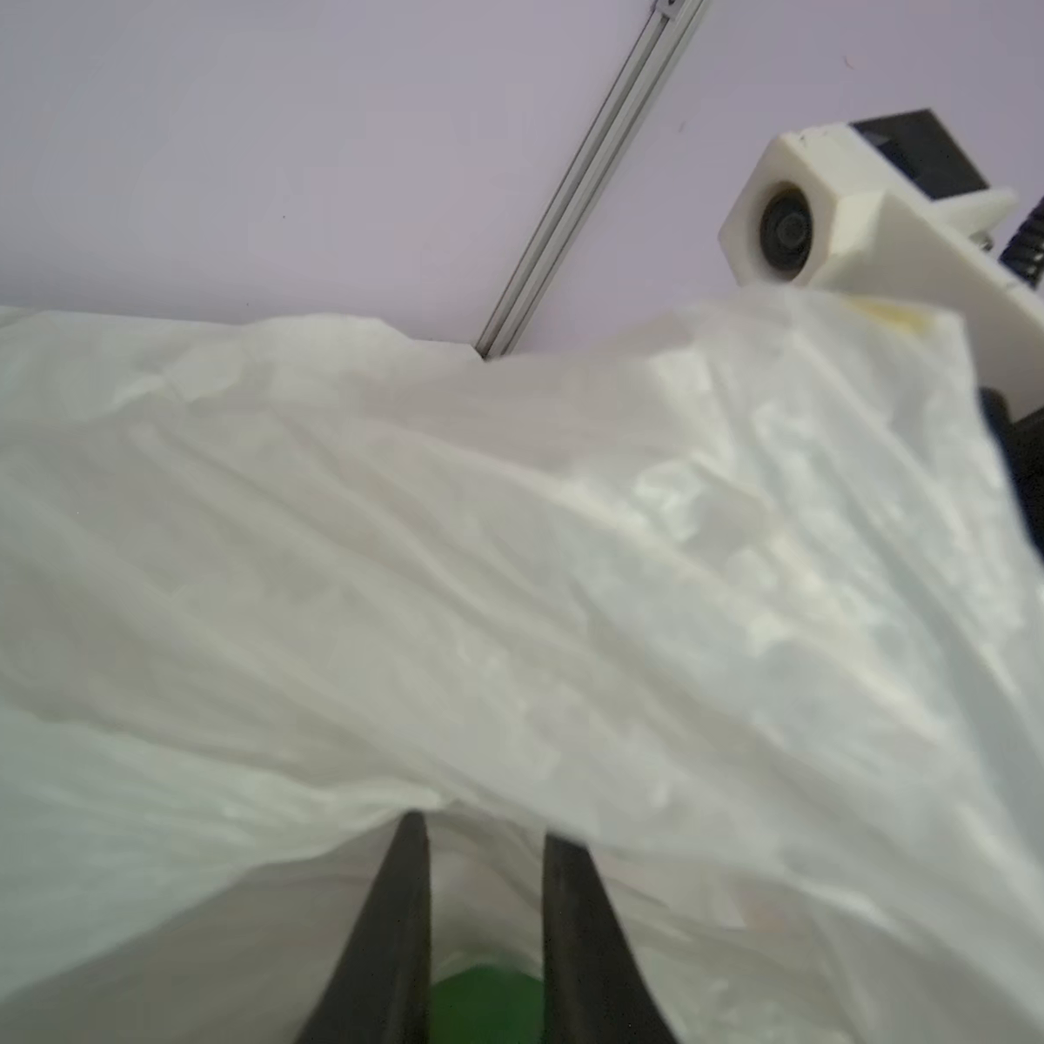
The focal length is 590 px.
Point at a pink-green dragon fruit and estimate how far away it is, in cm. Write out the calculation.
Pixel: (485, 1003)
Edges: (431, 1003), (543, 1003)
Span in pixels = 543 - 431 = 112 px
True span: about 1.1 cm
Depth = focal length * true span / span in pixels = 590 * 1.1 / 112 = 5.8 cm
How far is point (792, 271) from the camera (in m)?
0.145
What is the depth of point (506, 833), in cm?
9.4
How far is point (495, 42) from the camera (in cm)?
47.4
